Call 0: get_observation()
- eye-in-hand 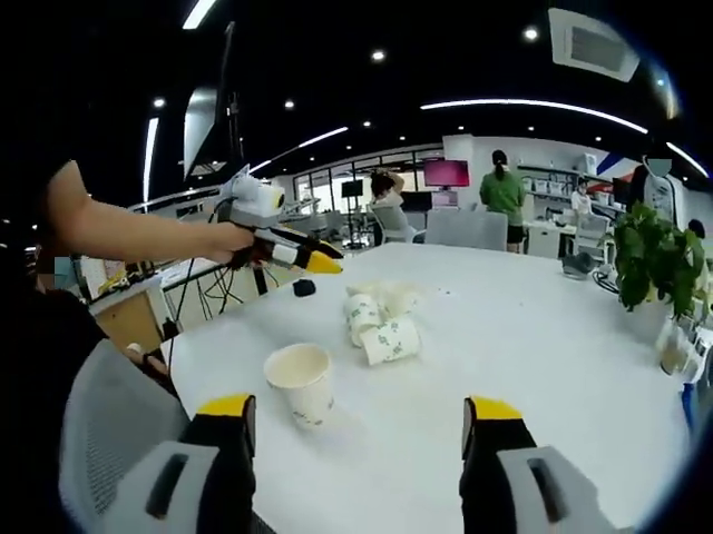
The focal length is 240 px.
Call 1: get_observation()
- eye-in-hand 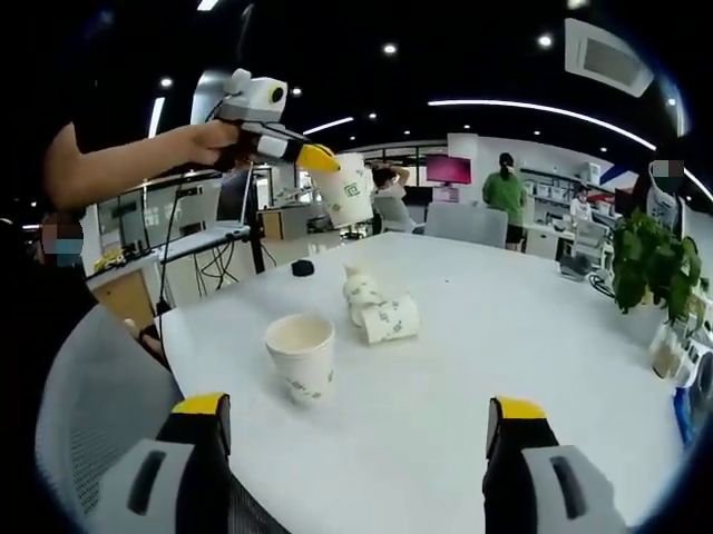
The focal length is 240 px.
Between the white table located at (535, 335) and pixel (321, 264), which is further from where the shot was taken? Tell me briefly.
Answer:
Pixel (321, 264), it's more distant.
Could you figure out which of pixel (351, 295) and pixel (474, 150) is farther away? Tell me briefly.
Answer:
Farther: pixel (474, 150)
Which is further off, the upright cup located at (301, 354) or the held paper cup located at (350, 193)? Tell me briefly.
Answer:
The held paper cup.
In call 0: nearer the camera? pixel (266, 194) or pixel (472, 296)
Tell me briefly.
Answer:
The closer one is pixel (266, 194).
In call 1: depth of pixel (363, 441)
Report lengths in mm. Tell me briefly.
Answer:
202 millimetres.
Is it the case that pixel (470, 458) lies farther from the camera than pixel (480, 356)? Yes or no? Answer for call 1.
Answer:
no
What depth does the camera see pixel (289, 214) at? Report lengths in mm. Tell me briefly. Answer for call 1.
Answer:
Pixel (289, 214) sits about 4702 millimetres away.
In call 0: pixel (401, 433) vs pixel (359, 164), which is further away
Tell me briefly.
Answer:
Pixel (359, 164) is deeper.
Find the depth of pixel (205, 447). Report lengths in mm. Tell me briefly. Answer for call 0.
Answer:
54 millimetres from the camera.
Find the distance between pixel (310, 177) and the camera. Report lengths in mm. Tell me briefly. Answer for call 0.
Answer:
Estimated at 5456 millimetres.
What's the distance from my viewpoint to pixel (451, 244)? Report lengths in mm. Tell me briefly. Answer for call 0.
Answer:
Somewhere near 1129 millimetres.
